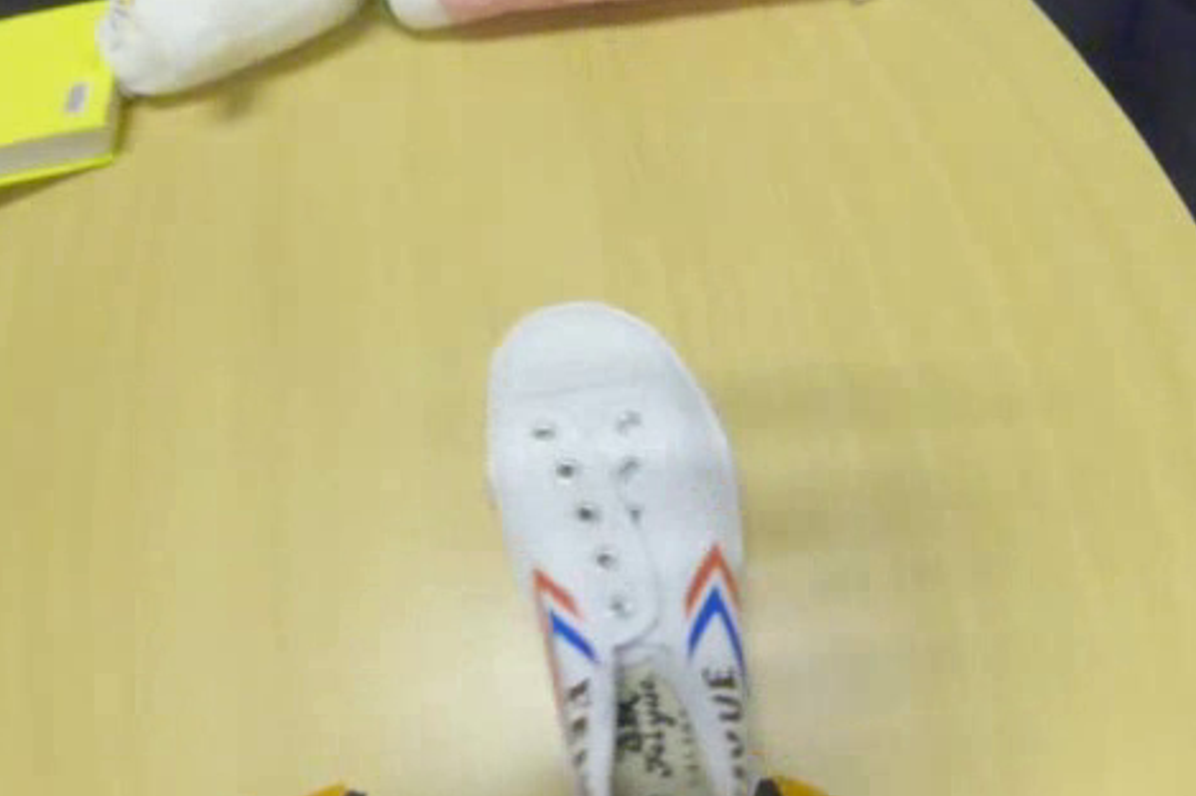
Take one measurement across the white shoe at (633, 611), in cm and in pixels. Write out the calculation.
Real span: about 6.2 cm
Edge pixels: (543, 636), (737, 583)
Span in pixels = sqrt((737 - 543)^2 + (636 - 583)^2) = 201 px
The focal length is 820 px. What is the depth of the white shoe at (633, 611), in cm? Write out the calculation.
Depth = focal length * real span / span in pixels = 820 * 6.2 / 201 = 25.3 cm
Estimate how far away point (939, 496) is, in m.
0.278
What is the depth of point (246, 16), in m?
0.354
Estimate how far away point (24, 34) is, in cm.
39.7
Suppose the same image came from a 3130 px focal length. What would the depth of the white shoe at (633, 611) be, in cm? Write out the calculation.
Depth = focal length * real span / span in pixels = 3130 * 6.2 / 201 = 96.5 cm
